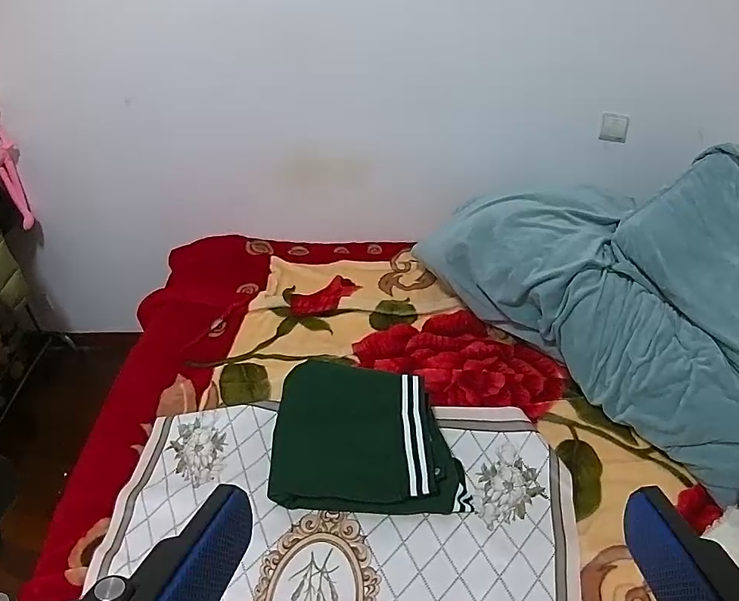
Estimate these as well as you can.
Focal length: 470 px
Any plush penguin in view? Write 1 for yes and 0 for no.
0
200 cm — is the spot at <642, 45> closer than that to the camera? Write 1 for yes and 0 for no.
1
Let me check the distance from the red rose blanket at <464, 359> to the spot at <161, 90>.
around 115.3 cm
